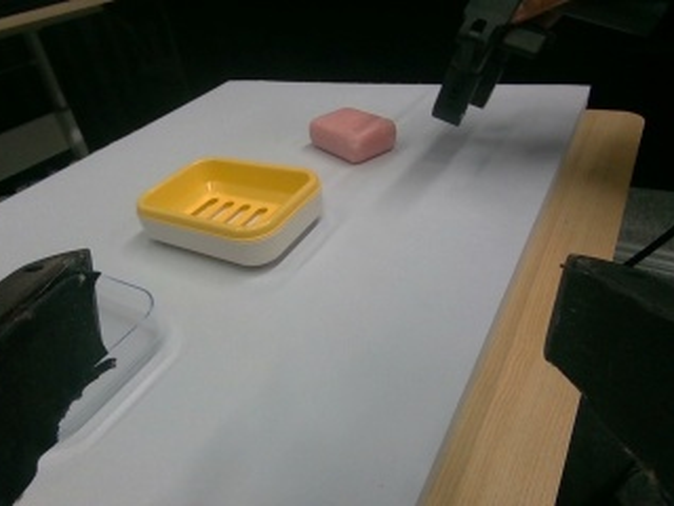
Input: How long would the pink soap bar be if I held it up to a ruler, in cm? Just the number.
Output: 8.1
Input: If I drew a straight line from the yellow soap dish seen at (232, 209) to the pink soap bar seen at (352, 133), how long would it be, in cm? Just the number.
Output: 13.3
